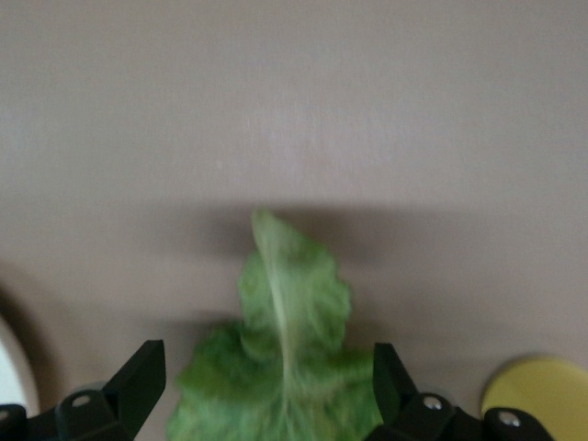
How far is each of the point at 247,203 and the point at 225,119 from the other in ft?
0.153

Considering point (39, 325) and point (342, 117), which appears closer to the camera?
point (342, 117)

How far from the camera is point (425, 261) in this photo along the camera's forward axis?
7.60 inches

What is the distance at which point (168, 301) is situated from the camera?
8.09 inches

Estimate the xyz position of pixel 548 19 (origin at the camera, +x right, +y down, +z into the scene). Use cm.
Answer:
(12.6, -10.1, 17.7)

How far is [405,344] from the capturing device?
20.0cm

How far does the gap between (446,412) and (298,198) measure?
4.83 inches

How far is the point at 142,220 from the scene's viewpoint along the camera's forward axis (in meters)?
0.201

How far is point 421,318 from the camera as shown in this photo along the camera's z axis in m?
0.197

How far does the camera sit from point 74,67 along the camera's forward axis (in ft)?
0.637

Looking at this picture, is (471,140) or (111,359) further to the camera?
(111,359)

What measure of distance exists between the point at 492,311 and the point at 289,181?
0.433ft

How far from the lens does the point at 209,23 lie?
18.7 cm

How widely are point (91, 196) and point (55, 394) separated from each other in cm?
12.5

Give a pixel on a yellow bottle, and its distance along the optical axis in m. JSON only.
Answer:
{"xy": [537, 390], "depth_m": 0.186}

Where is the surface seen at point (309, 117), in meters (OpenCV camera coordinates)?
(0.007, -0.056, 0.189)

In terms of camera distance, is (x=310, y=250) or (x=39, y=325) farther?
(x=39, y=325)

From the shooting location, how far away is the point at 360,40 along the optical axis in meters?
0.183

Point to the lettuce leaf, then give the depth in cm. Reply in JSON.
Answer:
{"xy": [289, 339], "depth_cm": 18.5}
